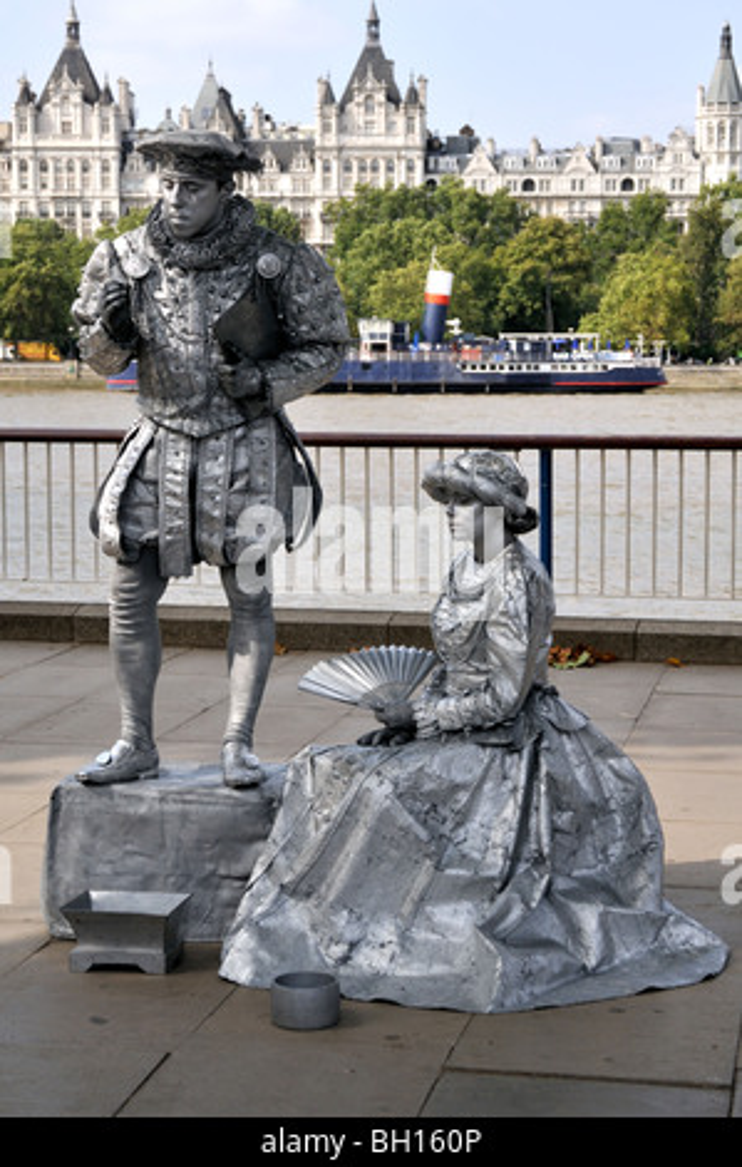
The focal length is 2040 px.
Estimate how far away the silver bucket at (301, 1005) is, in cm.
450.8
